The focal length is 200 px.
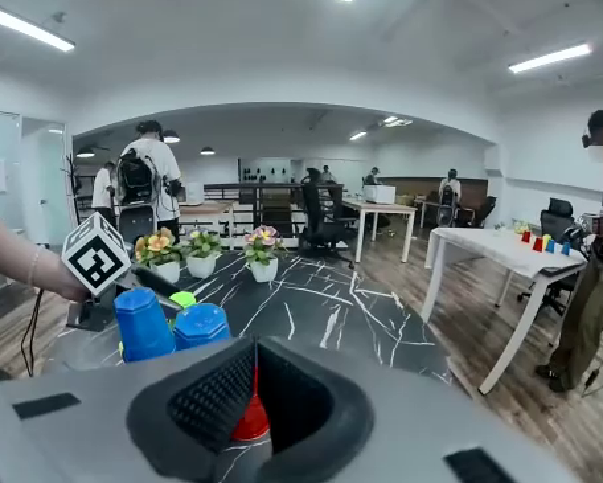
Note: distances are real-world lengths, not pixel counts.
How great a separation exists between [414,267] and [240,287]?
2.588 m

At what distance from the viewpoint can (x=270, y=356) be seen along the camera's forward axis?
9.2cm

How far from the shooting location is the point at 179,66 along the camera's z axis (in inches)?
70.91

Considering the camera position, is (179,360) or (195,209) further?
(195,209)

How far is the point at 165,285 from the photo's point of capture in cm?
30.6

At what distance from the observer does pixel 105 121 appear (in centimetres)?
180.4

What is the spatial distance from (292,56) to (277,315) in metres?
3.047

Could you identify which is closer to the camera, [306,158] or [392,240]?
[392,240]

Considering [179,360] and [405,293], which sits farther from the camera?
[405,293]

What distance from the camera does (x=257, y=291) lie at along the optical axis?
0.496 meters

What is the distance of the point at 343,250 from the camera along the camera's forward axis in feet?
9.516

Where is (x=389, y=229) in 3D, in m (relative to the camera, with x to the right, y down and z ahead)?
(1.910, -0.250, 4.295)

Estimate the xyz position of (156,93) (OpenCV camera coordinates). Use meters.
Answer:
(-1.863, -2.052, 1.866)

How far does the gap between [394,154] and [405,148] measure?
0.368m

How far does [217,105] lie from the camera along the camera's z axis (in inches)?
83.74

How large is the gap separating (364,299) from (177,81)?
10.407ft

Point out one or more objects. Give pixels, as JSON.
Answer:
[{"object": "red cup", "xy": [250, 416]}]

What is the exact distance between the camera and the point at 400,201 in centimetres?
511.8
